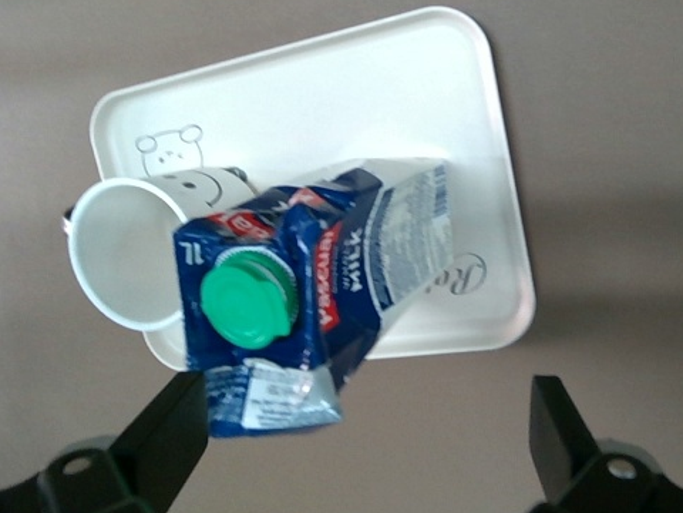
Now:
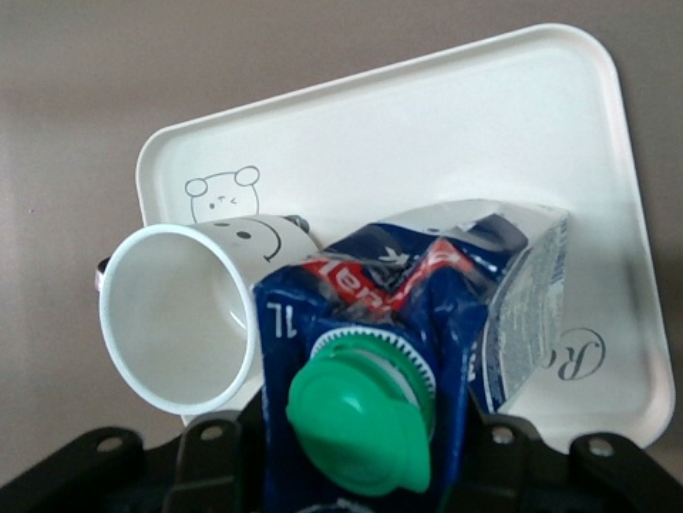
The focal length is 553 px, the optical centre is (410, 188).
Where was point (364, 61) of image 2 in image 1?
[288, 35]
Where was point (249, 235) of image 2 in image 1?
[194, 185]
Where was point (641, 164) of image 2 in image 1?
[511, 122]
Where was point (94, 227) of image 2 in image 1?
[55, 181]
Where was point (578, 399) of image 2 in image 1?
[466, 309]
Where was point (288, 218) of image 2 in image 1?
[228, 170]
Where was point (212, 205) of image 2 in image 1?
[162, 160]
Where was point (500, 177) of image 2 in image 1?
[401, 133]
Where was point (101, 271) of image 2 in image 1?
[67, 219]
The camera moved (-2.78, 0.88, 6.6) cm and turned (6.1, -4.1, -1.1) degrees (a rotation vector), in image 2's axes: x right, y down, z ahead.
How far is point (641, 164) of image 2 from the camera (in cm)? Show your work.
Same point in image 1: (511, 122)
Lens distortion: small
Corrected for the turn = (511, 122) rotated by (-6.1, 4.1, 1.1) degrees = (552, 183)
Shift in x = 552 - 641 = -89 px
Pixels from centre = 552 - 410 = 142 px
Depth = (focal length * move right - pixels from centre * move ahead) / shift = (553 * (-2.78) - 142 * 6.6) / (-89) = (-1537.34 - 937.2) / (-89) = -2474.54 / (-89) = 27.8 cm
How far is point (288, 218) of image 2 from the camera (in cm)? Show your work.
Same point in image 1: (228, 170)
Lens distortion: small
Corrected for the turn = (228, 170) rotated by (-6.1, 4.1, 1.1) degrees = (270, 226)
Shift in x = 270 - 288 = -18 px
Pixels from centre = 270 - 410 = -140 px
Depth = (focal length * move right - pixels from centre * move ahead) / shift = (553 * (-2.78) - (-140) * 6.6) / (-18) = (-1537.34 - (-924)) / (-18) = -613.34 / (-18) = 34.1 cm
